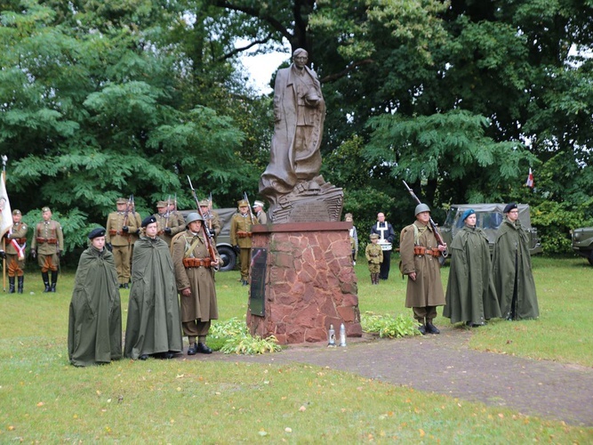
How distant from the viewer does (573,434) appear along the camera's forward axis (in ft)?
20.8

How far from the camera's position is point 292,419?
707cm

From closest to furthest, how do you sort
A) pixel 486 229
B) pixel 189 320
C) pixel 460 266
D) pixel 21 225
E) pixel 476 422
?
1. pixel 476 422
2. pixel 189 320
3. pixel 460 266
4. pixel 21 225
5. pixel 486 229

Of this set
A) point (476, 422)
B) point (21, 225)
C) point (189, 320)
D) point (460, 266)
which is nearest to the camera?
point (476, 422)

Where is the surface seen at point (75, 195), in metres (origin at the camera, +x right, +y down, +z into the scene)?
(-6.66, -0.82, 23.46)

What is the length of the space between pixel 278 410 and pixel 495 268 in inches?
280

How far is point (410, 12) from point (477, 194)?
6952 mm

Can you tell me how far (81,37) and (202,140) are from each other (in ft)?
16.7

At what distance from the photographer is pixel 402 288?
60.5ft

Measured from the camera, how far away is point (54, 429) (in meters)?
6.89

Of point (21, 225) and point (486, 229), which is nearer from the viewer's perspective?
point (21, 225)

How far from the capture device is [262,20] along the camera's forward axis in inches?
1210

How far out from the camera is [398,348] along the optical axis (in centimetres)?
1083

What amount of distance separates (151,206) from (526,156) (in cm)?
1261

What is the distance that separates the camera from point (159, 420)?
282 inches

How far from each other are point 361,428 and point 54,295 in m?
12.9

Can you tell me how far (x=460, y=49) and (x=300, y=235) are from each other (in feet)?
53.4

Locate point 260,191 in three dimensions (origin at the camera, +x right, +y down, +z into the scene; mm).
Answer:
(-550, -474, 12063)

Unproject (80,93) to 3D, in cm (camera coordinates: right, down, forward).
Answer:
(-684, -409, 2470)

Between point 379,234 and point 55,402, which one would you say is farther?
point 379,234

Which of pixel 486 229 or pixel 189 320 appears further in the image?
pixel 486 229

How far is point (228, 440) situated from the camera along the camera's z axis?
21.3 ft

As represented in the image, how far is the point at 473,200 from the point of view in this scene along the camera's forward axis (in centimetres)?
2704
